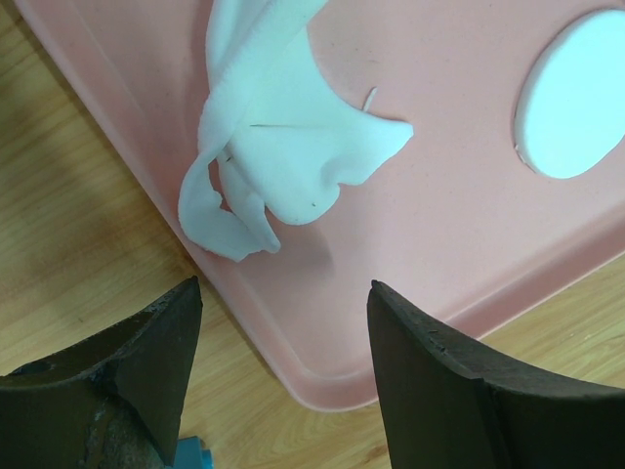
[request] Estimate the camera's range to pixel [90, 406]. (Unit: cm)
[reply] 6.2 centimetres
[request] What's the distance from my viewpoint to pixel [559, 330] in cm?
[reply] 25.5 centimetres
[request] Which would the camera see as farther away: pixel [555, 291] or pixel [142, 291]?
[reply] pixel [555, 291]
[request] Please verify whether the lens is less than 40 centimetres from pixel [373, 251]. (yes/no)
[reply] yes
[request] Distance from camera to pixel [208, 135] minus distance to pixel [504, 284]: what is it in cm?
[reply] -9.5 centimetres
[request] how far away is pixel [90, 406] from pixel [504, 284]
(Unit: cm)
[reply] 19.5 centimetres
